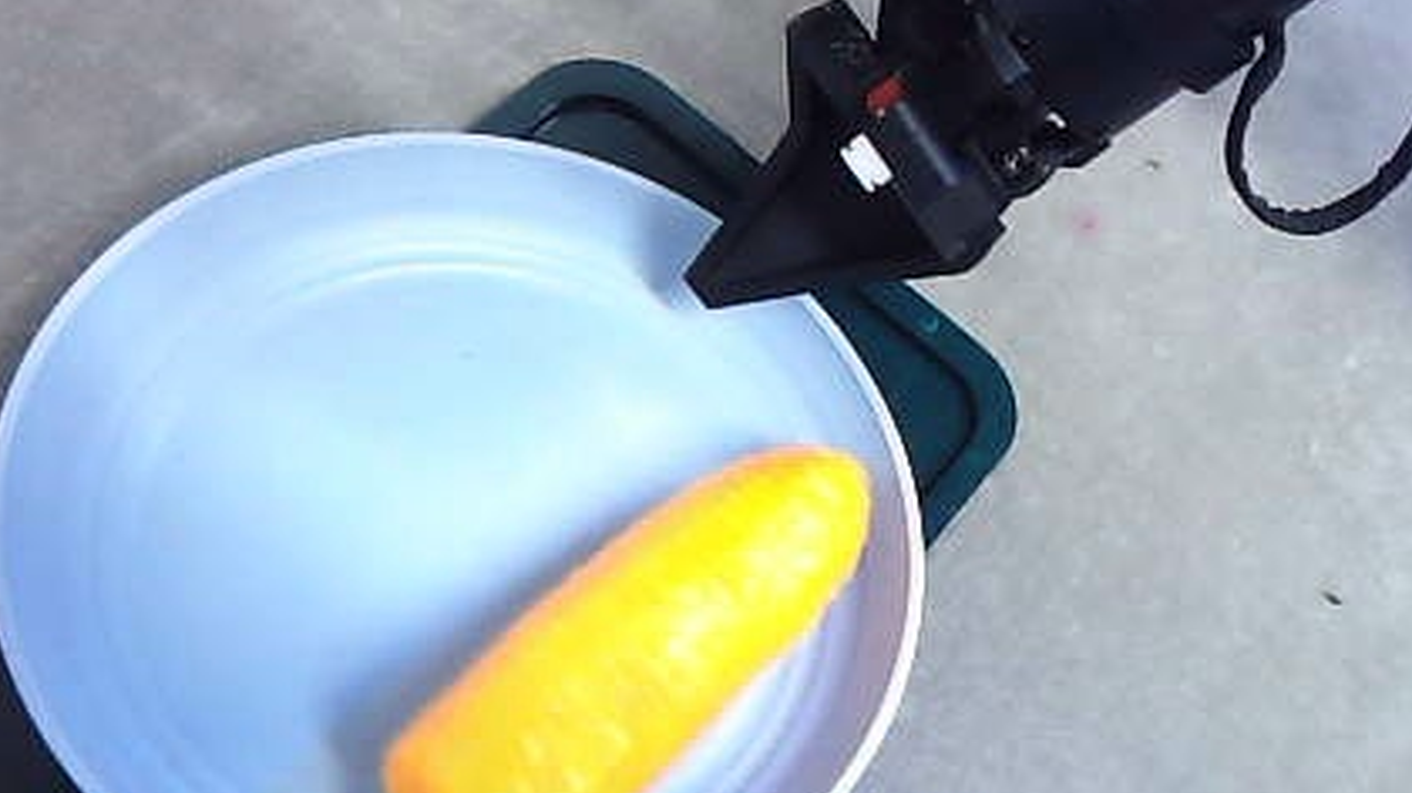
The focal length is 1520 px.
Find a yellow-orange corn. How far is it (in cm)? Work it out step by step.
Pixel: (616, 670)
Edge pixels: (558, 586), (701, 729)
Span in the image = sqrt((701 - 558)^2 + (729 - 586)^2) = 202 px
Physical span: about 4.6 cm
Depth = focal length * physical span / span in the image = 1520 * 4.6 / 202 = 34.6 cm
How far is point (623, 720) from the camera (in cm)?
32.2
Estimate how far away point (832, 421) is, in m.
0.393
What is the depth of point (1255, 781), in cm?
41.3
